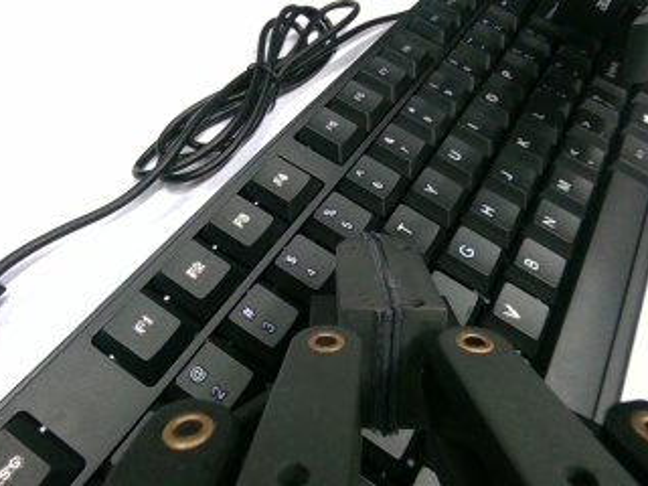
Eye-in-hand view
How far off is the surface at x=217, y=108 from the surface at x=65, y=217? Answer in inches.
~2.7 in
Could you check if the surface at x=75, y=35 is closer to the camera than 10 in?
yes
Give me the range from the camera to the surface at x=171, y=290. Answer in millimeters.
~114 mm
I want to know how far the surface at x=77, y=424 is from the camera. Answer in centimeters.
~9.7 cm
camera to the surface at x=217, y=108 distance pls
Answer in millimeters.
~172 mm
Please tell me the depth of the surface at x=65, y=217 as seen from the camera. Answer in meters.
~0.145 m
